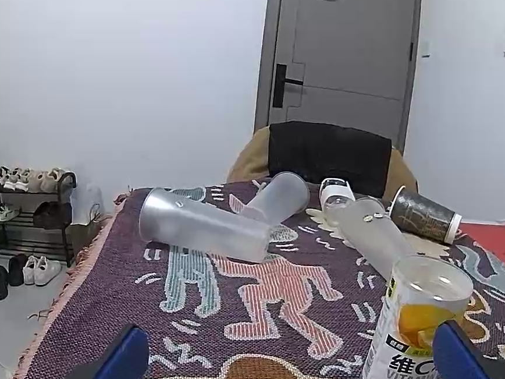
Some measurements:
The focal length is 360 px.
Seen from the camera, does reaching the frosted translucent cup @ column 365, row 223 from its left put the hand between the frosted tumbler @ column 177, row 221 and the frosted translucent cup?
=> yes
Sorting the frosted translucent cup and the bottle @ column 426, row 292 by pixel row counted from the top, largest first, which ends up first in the list: the frosted translucent cup or the bottle @ column 426, row 292?
=> the bottle
Swiping on a touchscreen showing this image from the bottle @ column 426, row 292 straight over to the frosted tumbler, would the swipe go right or left?
=> left
When a scanner sweeps this picture from top to bottom, does it reach the frosted tumbler later than the bottle @ column 426, row 292?
=> no
